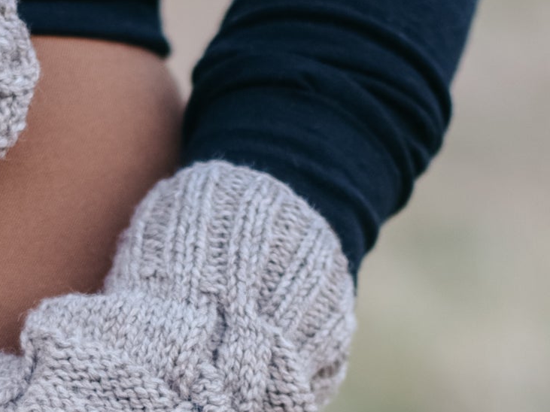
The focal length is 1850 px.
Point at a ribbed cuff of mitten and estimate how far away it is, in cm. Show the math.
Pixel: (244, 259)
Opposite edges: (145, 199), (350, 328)
Apparent span = sqrt((350 - 145)^2 + (328 - 199)^2) = 242 px
Real span ≈ 7.5 cm
Depth = focal length * real span / apparent span = 1850 * 7.5 / 242 = 57.3 cm
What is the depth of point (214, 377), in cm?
54.3
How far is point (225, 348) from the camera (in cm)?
54.8
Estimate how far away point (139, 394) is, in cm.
54.0
